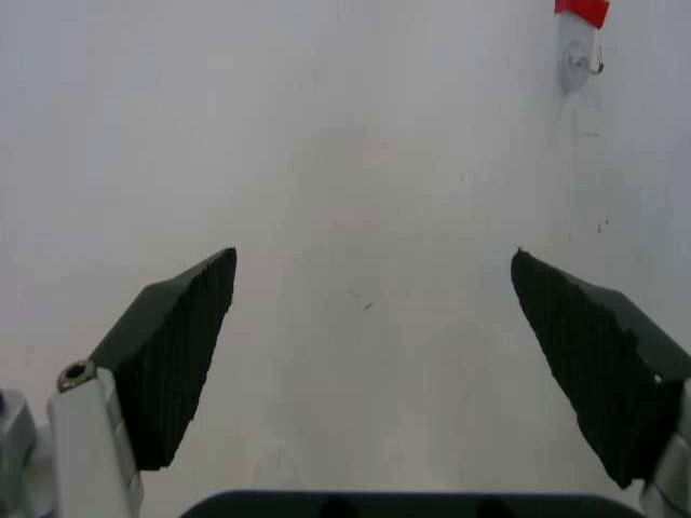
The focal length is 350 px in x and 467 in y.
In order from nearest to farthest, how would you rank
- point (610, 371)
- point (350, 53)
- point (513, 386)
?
point (610, 371) < point (350, 53) < point (513, 386)

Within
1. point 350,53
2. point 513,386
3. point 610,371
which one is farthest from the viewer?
point 513,386

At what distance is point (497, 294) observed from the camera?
40.8 cm

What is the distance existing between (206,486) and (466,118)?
43.7cm

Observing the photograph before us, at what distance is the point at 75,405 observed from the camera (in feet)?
0.224

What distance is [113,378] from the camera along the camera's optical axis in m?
0.074

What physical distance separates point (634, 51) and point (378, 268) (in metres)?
0.329

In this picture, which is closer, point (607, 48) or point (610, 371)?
point (610, 371)

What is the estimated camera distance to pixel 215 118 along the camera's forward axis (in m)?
0.357

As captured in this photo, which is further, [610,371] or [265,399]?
[265,399]

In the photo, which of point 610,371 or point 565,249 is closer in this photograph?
point 610,371

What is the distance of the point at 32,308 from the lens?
37.4 centimetres

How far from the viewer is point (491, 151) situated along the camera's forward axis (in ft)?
1.253

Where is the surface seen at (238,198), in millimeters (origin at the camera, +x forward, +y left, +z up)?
(371, 107, 52)

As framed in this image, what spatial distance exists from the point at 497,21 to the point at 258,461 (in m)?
0.454

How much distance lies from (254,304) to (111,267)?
0.499 feet

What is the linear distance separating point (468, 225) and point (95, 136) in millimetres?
397

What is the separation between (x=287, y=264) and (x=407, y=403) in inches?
7.48

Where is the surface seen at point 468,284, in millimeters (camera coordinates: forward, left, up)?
(404, -149, -18)

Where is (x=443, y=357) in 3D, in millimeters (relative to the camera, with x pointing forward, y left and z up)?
(416, -123, -84)

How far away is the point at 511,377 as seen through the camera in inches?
16.79

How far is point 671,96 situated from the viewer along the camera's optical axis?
15.19 inches

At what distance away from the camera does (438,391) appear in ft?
1.385
